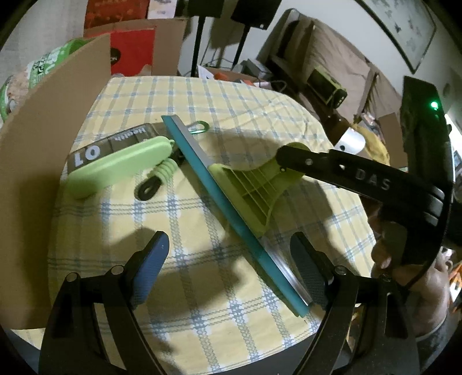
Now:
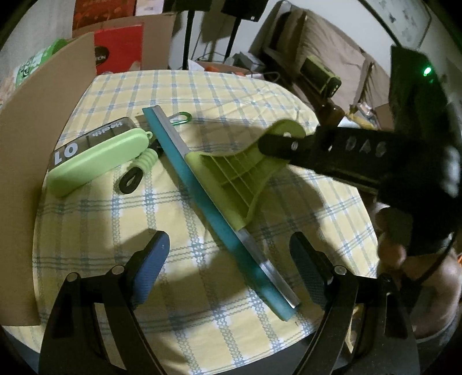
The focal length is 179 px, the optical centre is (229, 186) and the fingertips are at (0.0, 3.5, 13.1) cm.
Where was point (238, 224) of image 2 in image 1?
[259, 231]
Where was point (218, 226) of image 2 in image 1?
[242, 233]
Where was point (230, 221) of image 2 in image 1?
[252, 228]
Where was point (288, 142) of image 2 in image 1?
[303, 159]
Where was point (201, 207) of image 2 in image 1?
[226, 215]
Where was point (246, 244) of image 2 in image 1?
[267, 249]
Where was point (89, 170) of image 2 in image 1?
[112, 174]
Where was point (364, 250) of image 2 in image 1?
[365, 256]
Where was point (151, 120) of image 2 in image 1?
[171, 128]
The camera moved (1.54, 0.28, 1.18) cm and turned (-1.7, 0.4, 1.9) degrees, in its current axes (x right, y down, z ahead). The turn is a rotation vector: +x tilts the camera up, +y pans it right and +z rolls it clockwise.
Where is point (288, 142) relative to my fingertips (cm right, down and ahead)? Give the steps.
Match in image 1: (303, 159)
Lens distortion: too large to triangulate
Depth by eye: about 12.1 cm
Right of the camera: about 4.3 cm
Down from the camera: about -3.1 cm
Offset = (right, down, depth) - fingertips = (4.3, -3.1, 12.1) - (0.0, 3.5, 13.1) = (4.3, -6.6, -1.0) cm
Would closing now pinch that exact spot? no
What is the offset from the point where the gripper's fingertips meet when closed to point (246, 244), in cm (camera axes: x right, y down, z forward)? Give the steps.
Match in image 1: (267, 249)
Lens distortion: too large to triangulate
Depth by eye: about 12.3 cm
Right of the camera: about 1.3 cm
Down from the camera: about 4.2 cm
Offset = (right, down, depth) - fingertips = (1.3, 4.2, 12.3) - (0.0, 3.5, 13.1) = (1.3, 0.7, -0.8) cm
Would closing now pinch that exact spot? yes
